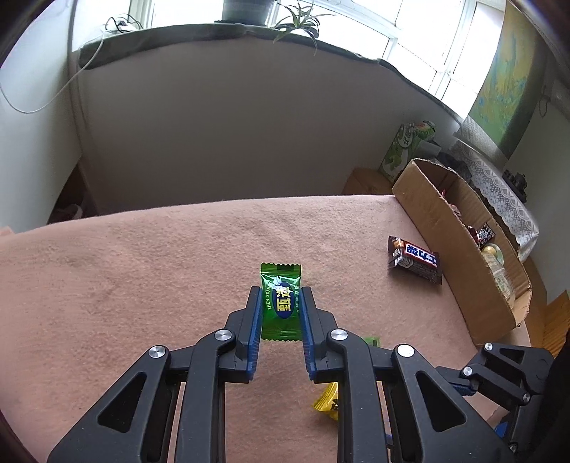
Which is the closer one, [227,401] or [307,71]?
[227,401]

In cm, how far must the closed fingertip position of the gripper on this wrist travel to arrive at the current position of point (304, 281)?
4.6

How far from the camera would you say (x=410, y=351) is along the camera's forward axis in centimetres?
6.4

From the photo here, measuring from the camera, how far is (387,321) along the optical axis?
0.16 meters

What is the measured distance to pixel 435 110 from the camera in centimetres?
66.8

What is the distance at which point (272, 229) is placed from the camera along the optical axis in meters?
0.20

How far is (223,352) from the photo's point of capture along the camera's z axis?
2.85 inches

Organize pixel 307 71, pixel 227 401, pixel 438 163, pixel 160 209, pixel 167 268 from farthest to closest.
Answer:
1. pixel 438 163
2. pixel 307 71
3. pixel 160 209
4. pixel 167 268
5. pixel 227 401

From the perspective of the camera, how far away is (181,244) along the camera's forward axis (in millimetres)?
167

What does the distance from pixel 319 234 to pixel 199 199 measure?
0.60m

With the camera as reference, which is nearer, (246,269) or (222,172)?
(246,269)

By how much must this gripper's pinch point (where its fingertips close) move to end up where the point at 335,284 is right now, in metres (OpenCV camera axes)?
(0.045, 0.005, 0.046)

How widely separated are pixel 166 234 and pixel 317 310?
0.14 meters

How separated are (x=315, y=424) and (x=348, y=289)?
0.11 meters

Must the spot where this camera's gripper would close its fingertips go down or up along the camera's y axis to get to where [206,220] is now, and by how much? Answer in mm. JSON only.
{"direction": "up", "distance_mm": 49}

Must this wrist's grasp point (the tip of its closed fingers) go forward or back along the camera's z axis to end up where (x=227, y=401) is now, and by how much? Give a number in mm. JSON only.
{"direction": "back", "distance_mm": 26}

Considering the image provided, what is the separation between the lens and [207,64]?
37.9 cm

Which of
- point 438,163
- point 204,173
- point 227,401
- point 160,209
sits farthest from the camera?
point 438,163

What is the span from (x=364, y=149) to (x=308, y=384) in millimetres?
836

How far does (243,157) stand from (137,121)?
342 mm

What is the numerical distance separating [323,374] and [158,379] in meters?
0.06

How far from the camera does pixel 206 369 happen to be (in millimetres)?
59

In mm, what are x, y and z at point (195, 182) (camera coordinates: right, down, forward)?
(-270, -173, 644)

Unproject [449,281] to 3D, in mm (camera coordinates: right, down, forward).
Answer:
(202, 53, 203)

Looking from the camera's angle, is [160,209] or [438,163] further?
[438,163]

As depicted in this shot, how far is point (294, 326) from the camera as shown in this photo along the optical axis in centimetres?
11.5

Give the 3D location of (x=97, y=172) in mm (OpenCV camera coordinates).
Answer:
(-554, -193, 467)
